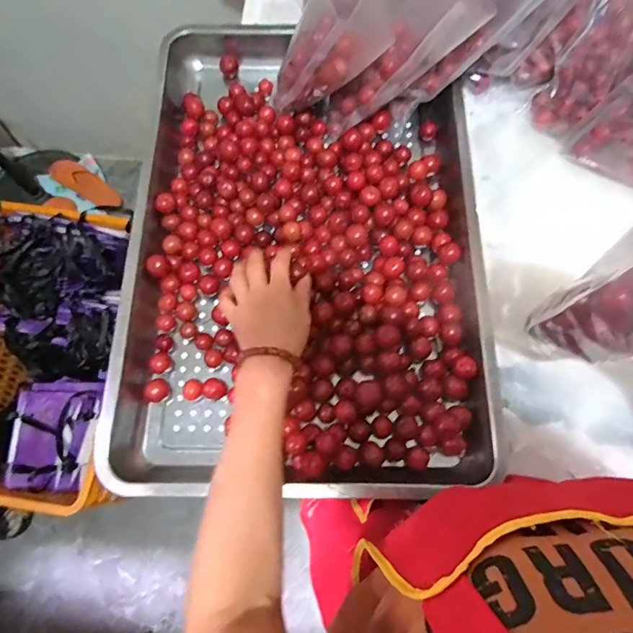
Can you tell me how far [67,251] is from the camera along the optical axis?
41.37 inches

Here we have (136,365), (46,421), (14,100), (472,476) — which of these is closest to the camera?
(472,476)

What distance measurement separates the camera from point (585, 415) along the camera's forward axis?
0.462 m

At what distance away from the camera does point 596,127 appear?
0.513m

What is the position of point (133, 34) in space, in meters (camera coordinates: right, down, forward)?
(-0.496, -0.762, 1.196)

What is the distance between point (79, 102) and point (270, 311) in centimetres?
128.6

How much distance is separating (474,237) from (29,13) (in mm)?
1269

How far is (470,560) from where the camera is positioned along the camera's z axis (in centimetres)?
20.8

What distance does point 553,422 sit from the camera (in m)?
0.465

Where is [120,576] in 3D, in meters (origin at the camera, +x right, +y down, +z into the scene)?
(-0.499, 0.662, 1.127)

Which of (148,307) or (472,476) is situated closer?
(472,476)

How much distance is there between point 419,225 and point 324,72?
0.210m

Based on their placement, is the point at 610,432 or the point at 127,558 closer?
the point at 610,432

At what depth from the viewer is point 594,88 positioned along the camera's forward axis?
0.521 metres

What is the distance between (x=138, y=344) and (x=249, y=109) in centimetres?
33.0

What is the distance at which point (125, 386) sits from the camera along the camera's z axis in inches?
18.32

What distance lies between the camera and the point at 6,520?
1071 mm

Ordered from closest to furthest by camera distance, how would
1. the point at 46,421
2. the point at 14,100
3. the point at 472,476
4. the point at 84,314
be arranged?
1. the point at 472,476
2. the point at 46,421
3. the point at 84,314
4. the point at 14,100

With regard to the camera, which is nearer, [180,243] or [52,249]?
[180,243]

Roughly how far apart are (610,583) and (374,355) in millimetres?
302

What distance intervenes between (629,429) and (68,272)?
3.660 ft

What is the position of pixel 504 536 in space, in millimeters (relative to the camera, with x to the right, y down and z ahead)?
(90, 105, 212)

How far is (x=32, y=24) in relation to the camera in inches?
44.11
